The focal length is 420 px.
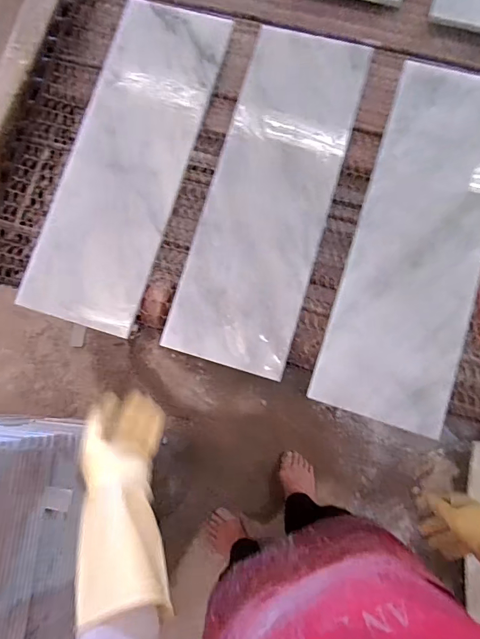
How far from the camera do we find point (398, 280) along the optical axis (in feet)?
1.692

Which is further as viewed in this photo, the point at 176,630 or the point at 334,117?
the point at 176,630

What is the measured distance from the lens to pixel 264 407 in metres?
1.259

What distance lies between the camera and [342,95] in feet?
1.861

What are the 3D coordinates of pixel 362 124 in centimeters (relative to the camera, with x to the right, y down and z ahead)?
(17.0, -27.1, 57.6)

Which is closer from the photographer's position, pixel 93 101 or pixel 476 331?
pixel 476 331

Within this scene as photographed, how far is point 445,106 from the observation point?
0.564 meters

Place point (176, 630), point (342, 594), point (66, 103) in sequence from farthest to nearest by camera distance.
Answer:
point (176, 630), point (66, 103), point (342, 594)

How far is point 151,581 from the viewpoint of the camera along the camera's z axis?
15.81 inches

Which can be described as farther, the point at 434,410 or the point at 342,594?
the point at 434,410

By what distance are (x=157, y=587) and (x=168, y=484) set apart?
904mm

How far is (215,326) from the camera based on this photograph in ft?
1.710

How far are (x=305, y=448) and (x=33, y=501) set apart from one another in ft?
2.489

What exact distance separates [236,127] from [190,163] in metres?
0.080

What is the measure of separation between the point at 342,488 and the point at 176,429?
0.529 metres

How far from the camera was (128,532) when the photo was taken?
42.3cm

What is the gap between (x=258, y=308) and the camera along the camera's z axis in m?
0.521

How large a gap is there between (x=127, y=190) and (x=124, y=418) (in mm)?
312

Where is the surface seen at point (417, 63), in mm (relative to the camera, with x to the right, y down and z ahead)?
(248, -358, 579)

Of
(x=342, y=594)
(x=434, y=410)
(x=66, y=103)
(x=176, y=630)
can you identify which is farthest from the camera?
(x=176, y=630)

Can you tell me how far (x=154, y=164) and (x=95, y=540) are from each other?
0.461 metres

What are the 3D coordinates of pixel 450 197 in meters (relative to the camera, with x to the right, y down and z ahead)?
(0.271, -0.157, 0.536)

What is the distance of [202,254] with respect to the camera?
54.0cm
